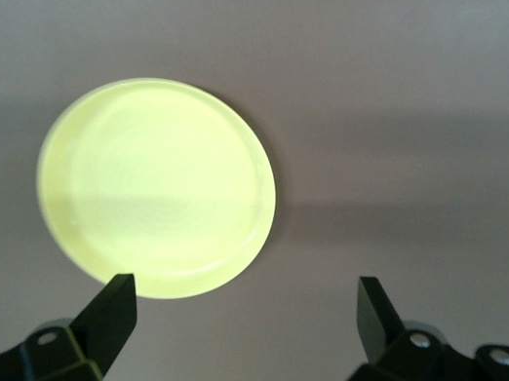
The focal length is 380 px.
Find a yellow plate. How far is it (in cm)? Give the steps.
Position in the image: (157, 186)
Opposite edges: (37, 188), (274, 188)
Size in pixels = 274 - 37 = 237 px
Actual size: about 18.8 cm
Distance = focal length * actual size / size in pixels = 380 * 18.8 / 237 = 30.1 cm
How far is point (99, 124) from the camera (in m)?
0.294
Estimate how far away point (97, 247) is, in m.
0.319
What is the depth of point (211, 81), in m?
0.291
